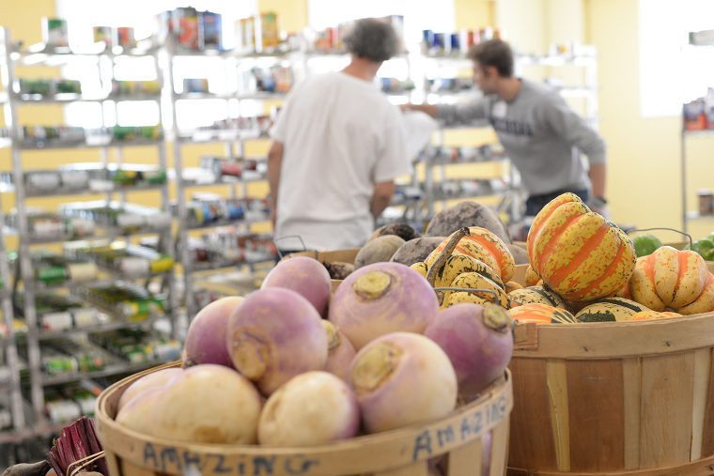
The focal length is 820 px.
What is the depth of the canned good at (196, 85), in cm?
521.5
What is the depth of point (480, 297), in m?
1.301
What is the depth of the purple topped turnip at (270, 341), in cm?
90.5
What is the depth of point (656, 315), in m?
1.332
